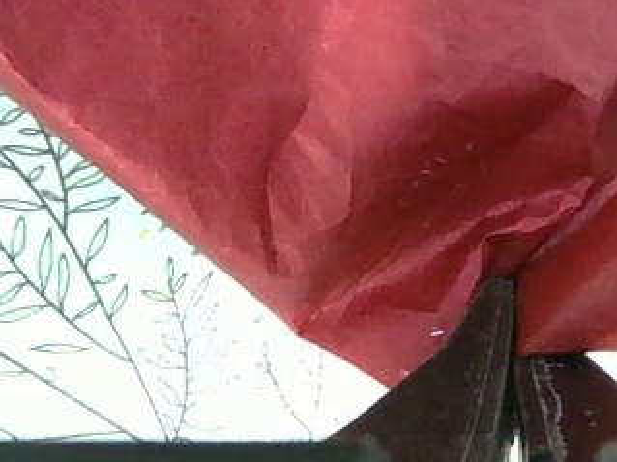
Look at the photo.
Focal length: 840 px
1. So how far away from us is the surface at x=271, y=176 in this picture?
Approximately 132 mm
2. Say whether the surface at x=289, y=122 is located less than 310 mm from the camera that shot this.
Yes
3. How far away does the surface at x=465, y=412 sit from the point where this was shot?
Approximately 86 mm
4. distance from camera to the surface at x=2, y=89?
Approximately 119 mm
